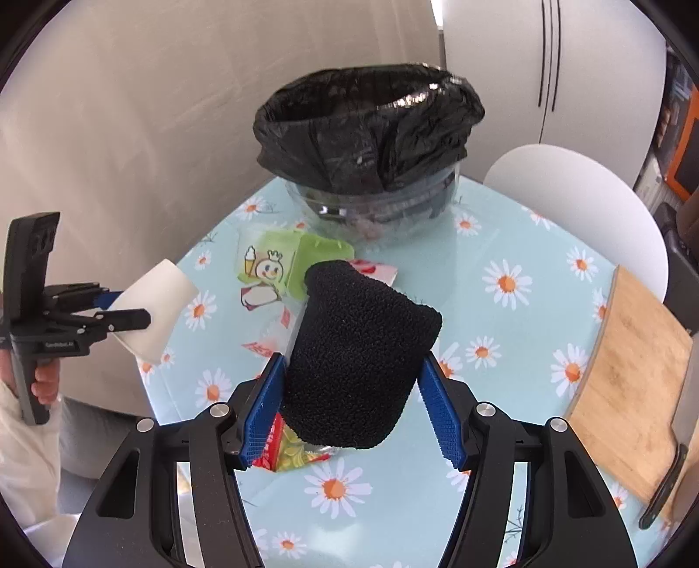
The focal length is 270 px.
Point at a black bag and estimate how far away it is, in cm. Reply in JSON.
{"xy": [367, 126], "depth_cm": 17.9}
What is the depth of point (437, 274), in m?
0.304
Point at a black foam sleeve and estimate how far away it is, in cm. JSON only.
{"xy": [359, 350], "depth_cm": 10.1}
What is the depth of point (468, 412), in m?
0.074
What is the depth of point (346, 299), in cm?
10.4
